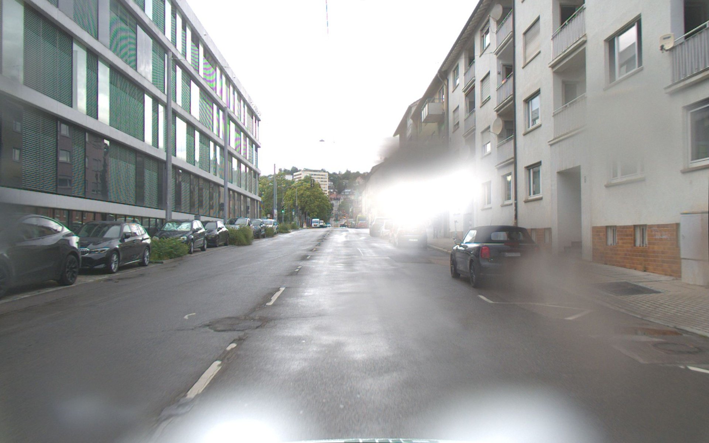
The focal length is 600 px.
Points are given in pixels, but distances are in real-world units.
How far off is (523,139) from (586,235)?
25.3 ft

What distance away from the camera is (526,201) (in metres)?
25.5

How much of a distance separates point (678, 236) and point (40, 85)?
2263 centimetres

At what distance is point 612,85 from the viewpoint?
17.3 meters

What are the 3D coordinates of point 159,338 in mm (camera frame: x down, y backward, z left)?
(1488, -7738, 2608)

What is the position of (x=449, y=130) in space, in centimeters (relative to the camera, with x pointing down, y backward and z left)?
(-604, -4339, -646)

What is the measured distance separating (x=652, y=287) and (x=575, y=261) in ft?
19.9

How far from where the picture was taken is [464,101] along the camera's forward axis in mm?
38002

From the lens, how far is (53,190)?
79.2 ft

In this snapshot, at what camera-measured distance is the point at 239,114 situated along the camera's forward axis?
6782cm

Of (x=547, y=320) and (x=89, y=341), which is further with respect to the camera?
(x=547, y=320)

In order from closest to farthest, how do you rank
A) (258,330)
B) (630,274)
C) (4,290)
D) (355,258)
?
(258,330) < (4,290) < (630,274) < (355,258)

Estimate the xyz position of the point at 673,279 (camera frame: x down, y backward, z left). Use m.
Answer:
(1.29, -13.07, -6.86)

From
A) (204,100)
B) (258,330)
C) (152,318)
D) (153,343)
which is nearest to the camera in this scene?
(153,343)

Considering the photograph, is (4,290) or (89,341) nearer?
(89,341)

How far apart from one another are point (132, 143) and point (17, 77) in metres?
11.0

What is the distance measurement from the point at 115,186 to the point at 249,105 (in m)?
44.4

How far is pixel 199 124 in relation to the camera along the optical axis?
157 ft

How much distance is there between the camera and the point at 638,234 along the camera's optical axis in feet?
52.7

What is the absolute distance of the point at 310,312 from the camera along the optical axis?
382 inches

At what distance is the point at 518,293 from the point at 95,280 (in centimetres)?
1049

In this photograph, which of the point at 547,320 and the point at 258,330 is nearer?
the point at 258,330

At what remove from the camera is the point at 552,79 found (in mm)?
22345
